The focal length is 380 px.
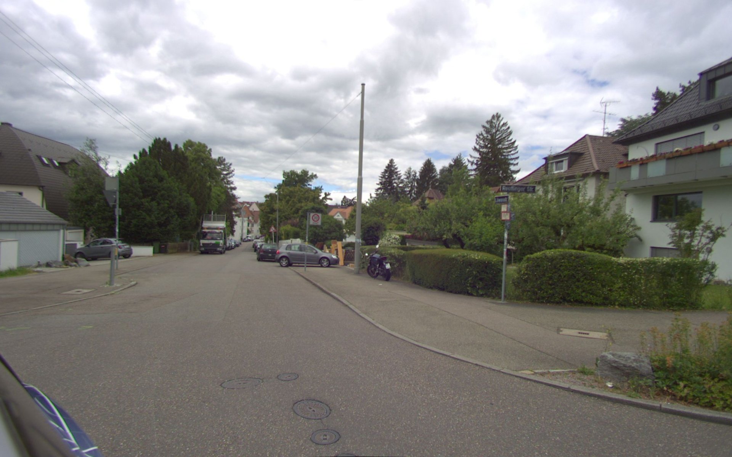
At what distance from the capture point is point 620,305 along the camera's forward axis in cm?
852

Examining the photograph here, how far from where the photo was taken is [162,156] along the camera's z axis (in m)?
42.6

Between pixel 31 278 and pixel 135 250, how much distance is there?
18.4 meters

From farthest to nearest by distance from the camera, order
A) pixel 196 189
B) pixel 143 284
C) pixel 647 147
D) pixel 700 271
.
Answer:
pixel 196 189 → pixel 647 147 → pixel 143 284 → pixel 700 271

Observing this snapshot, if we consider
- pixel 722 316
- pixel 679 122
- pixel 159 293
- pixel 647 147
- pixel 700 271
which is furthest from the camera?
pixel 647 147

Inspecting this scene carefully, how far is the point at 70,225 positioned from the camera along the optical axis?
3177 centimetres

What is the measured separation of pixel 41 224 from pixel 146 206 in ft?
28.6

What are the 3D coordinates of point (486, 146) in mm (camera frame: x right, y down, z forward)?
(26303, -16519, 79412)

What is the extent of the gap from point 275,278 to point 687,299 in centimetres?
1266

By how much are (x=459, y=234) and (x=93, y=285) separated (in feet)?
41.9

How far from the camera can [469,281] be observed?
35.0ft

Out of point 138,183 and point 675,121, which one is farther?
point 138,183

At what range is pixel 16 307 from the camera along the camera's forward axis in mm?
7919

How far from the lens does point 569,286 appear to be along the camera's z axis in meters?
8.86

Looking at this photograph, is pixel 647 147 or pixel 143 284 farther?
pixel 647 147

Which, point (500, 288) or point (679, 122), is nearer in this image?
point (500, 288)

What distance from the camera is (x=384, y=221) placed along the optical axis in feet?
102

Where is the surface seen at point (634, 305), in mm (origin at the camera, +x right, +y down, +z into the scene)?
(6107, 1705, 8463)

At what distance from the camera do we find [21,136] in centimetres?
3371

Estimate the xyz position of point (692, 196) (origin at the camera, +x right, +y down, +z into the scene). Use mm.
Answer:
(19292, -1752, 22062)

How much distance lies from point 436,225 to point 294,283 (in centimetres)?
681

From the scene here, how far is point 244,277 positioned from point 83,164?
26.9m

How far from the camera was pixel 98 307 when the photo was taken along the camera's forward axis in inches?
309
